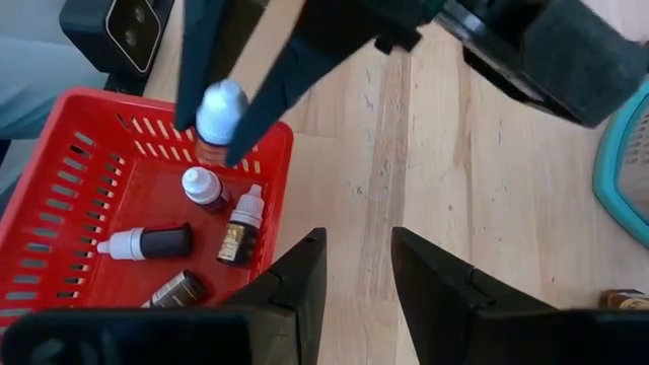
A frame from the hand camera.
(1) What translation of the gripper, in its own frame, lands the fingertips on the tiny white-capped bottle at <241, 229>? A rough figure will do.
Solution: 6 centimeters left, 3 centimeters down, 6 centimeters forward
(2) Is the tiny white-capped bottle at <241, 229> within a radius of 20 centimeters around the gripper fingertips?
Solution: yes
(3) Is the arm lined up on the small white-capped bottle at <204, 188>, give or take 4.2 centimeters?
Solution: no
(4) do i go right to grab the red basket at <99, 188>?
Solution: no
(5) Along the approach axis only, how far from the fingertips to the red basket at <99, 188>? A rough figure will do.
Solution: 7 centimeters
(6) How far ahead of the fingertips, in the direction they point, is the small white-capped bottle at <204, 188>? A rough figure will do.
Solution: 6 centimeters
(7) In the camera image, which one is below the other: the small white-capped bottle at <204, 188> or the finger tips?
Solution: the finger tips
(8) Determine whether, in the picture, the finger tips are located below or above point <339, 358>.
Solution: above
